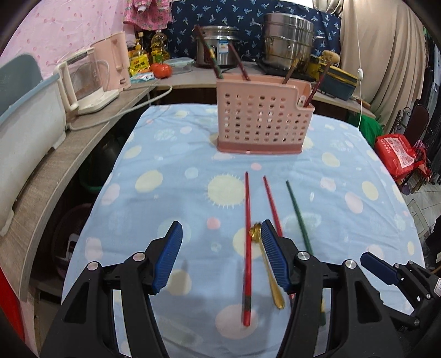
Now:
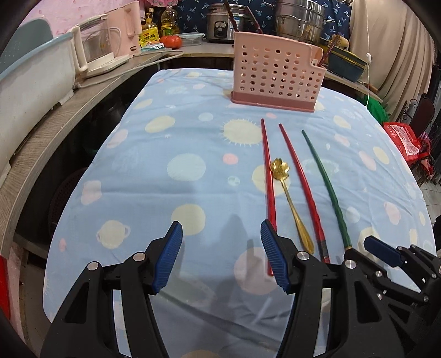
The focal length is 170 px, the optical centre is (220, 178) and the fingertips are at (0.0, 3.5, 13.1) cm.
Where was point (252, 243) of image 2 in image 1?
[231, 302]
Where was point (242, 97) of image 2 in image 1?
[228, 145]
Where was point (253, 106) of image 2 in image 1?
[239, 154]
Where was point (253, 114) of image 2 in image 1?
[237, 166]
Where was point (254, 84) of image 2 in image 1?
[239, 133]
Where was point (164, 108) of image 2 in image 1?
[152, 160]
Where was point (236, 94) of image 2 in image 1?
[221, 143]
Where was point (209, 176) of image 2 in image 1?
[194, 243]
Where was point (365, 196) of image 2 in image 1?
[346, 246]
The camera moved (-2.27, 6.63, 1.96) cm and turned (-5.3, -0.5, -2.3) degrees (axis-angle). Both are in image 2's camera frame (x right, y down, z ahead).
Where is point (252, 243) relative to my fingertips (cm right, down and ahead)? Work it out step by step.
Same point in image 1: (231, 302)
Lens distortion: too large to triangulate
Depth by eye ≈ 15.2 cm
Right of the camera ≈ 3.1 cm
Down from the camera ≈ 6.2 cm
From the fingertips = (right, down, depth) - fingertips = (3.1, 6.2, 15.2) - (0.0, 3.5, 13.1) = (3.1, 2.7, 2.1) cm
Is that point where the fingertips would close? no
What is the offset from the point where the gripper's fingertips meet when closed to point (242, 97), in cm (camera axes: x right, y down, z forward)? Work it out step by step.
Same point in image 1: (228, 145)
Lens distortion: too large to triangulate
Depth by eye ≈ 30.7 cm
Right of the camera ≈ 4.4 cm
Down from the camera ≈ -16.2 cm
From the fingertips = (right, down, depth) - fingertips = (4.4, -16.2, 30.7) - (0.0, 3.5, 13.1) = (4.4, -19.7, 17.6) cm
Is that point where the fingertips would close? no
